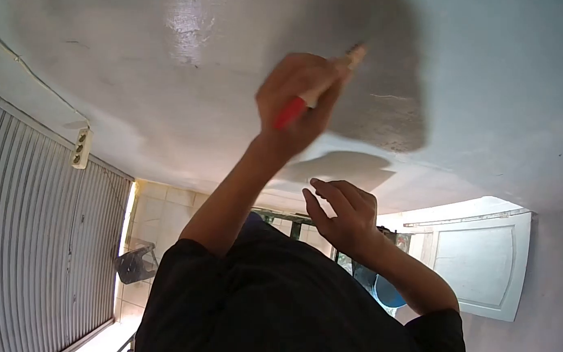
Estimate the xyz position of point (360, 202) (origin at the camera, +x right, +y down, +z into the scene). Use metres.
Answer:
(0.103, 0.035, 0.312)

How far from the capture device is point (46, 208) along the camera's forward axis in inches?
39.07

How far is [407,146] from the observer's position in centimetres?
62.2

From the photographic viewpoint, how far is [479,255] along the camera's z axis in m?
1.454

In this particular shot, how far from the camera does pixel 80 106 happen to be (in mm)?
632

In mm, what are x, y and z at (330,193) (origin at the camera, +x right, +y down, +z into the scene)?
(63, 23, 321)

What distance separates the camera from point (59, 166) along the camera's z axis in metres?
1.087

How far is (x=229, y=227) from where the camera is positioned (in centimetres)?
34.7

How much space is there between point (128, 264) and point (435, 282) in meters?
2.220

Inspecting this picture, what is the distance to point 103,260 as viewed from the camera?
177.6 cm

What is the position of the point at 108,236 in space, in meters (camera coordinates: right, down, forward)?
(-1.603, 0.583, 1.887)

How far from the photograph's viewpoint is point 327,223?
1.137 feet

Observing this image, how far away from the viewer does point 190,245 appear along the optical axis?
35.5 cm
